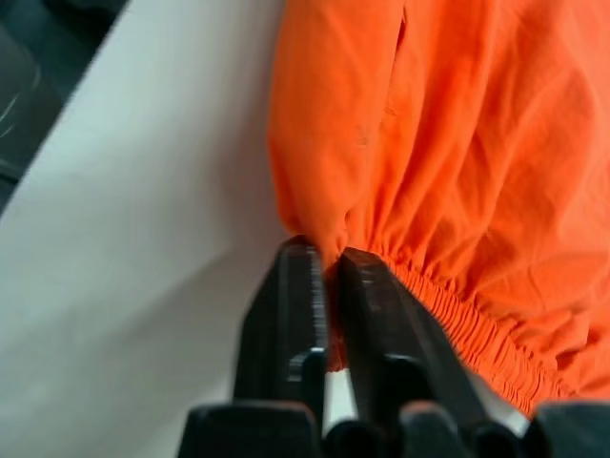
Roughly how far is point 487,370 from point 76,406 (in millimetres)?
128

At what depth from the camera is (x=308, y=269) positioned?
75mm

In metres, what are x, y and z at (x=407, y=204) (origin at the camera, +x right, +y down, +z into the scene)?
(0.031, -0.007, 0.108)

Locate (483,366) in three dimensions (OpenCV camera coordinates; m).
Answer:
(0.061, 0.046, 0.124)

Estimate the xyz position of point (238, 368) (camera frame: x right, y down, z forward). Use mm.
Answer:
(-10, 23, 62)

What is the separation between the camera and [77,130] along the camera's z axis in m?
0.096

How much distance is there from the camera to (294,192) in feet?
0.286

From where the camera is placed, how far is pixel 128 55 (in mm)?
100

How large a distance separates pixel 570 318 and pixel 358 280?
109mm

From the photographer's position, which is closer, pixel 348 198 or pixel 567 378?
pixel 348 198

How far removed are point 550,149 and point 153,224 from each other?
0.415 feet

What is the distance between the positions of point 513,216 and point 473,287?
0.027 metres

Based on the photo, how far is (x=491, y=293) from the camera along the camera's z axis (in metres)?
0.120

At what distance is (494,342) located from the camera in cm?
12.5

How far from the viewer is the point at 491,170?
116mm

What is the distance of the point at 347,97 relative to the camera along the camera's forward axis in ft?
0.276

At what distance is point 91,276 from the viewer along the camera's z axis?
0.339ft

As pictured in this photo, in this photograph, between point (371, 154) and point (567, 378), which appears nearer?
point (371, 154)

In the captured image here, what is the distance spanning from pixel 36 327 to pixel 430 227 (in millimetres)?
112

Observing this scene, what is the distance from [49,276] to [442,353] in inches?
3.87
